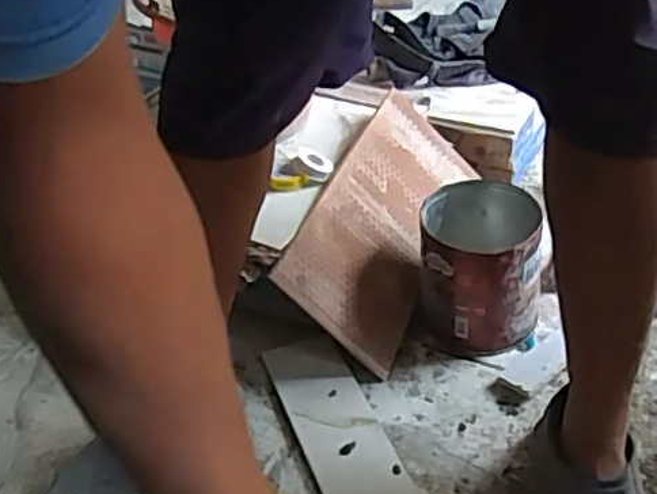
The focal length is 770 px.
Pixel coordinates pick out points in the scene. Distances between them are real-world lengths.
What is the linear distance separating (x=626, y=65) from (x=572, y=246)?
18.3 centimetres

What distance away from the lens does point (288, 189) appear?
0.990 meters

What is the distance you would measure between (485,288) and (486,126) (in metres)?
0.395

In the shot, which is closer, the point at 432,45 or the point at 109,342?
the point at 109,342

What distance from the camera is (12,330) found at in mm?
1039

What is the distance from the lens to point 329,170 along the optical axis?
1005 millimetres

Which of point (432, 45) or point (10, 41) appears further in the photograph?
point (432, 45)

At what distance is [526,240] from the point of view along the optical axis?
2.833 ft

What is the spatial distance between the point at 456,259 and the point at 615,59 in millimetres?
365

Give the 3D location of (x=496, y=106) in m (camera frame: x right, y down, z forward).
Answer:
(0.266, -0.223, 1.210)

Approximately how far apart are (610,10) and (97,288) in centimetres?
43.4

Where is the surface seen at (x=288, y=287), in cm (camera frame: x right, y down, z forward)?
(-4.5, 4.5, 88.4)

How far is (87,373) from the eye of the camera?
0.319 metres

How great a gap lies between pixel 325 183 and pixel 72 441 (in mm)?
423

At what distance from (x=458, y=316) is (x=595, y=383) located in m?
0.260

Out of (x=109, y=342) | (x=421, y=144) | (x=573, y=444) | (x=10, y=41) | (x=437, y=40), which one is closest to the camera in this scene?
(x=10, y=41)

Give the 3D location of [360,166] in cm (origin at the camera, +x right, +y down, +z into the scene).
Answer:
(4.2, -10.7, 102.0)

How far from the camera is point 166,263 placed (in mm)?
336

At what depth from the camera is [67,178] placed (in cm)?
30.1

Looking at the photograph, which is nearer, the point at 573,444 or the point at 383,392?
the point at 573,444

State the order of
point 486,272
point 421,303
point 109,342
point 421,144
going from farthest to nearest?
point 421,144, point 421,303, point 486,272, point 109,342

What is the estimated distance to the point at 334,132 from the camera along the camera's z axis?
1158mm

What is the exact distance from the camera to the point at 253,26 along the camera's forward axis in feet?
2.039
